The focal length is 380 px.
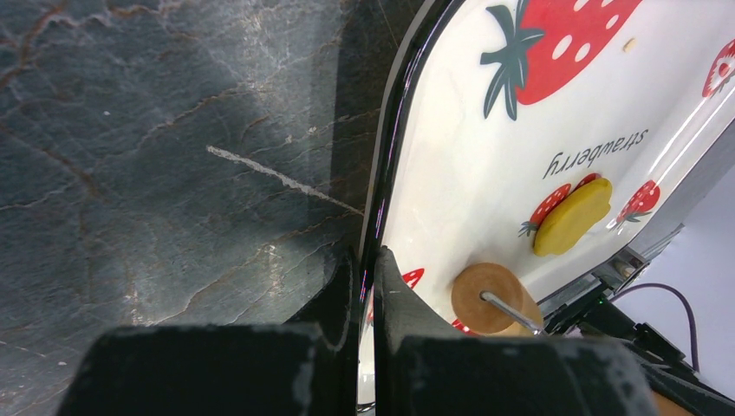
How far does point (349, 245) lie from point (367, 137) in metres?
0.049

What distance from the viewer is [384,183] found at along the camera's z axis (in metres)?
0.122

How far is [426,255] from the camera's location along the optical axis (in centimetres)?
18.6

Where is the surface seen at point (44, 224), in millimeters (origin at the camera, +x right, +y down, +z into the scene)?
(-73, 3, 82)

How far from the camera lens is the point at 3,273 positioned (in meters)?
0.084

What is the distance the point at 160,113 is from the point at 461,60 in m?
0.086

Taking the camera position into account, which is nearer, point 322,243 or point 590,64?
point 322,243

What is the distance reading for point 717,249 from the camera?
651 millimetres

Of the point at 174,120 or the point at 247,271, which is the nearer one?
the point at 174,120

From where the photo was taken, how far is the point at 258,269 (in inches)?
5.10

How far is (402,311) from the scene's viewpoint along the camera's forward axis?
0.085 m

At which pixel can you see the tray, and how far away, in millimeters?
(387,165), 118 millimeters

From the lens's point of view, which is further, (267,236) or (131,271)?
(267,236)

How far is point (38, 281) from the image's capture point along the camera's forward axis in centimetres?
8.9

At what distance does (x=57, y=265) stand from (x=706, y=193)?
826 mm

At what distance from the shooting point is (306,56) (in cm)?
9.2

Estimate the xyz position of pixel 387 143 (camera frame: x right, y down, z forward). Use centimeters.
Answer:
(0.4, -2.0, 11.4)

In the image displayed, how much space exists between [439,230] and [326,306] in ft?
0.324
